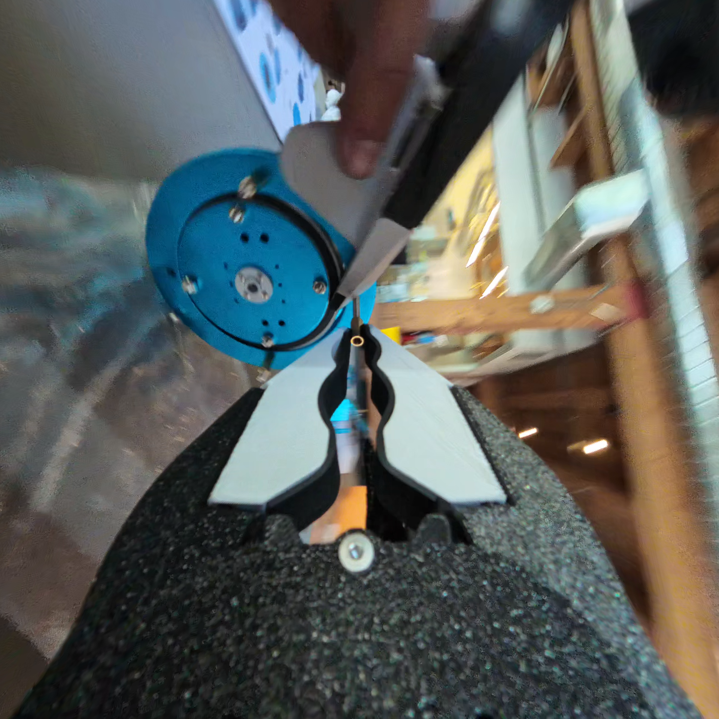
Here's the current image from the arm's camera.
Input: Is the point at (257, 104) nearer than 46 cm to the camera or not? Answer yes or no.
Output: Yes
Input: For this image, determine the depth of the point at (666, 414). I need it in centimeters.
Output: Approximately 243.1 cm.
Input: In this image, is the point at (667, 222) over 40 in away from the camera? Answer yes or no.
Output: Yes
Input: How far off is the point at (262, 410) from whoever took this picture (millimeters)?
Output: 86 mm from the camera.
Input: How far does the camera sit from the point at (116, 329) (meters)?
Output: Somewhere near 0.142 m.
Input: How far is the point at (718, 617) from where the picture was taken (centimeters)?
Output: Around 206.4 cm.
